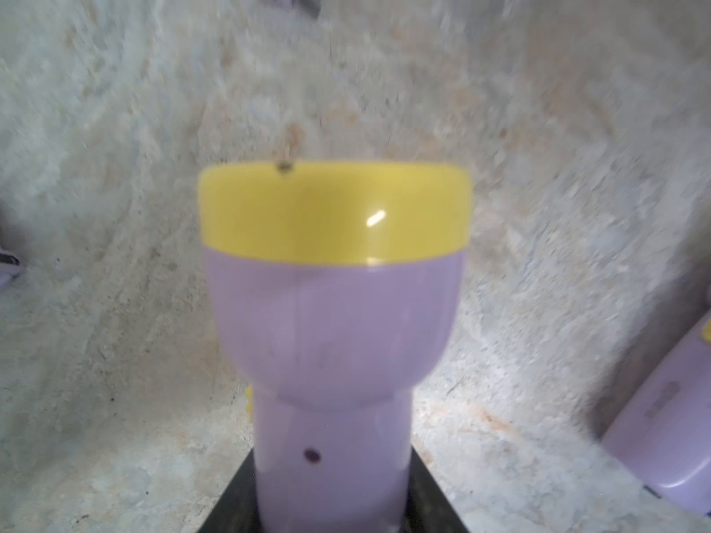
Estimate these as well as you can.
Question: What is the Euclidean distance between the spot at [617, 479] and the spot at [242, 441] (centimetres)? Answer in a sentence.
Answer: The distance of the spot at [617, 479] from the spot at [242, 441] is about 20.2 centimetres.

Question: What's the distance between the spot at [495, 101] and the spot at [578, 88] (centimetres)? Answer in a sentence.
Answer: The distance from the spot at [495, 101] to the spot at [578, 88] is 4.3 centimetres.

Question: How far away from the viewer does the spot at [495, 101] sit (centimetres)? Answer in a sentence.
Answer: Looking through the camera, the spot at [495, 101] is about 17.1 centimetres away.

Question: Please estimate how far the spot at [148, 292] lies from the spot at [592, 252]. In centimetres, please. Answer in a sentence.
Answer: The straight-line distance between the spot at [148, 292] and the spot at [592, 252] is 24.5 centimetres.

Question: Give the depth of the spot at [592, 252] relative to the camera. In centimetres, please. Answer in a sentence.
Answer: The camera's distance to the spot at [592, 252] comes out to 16.9 centimetres.

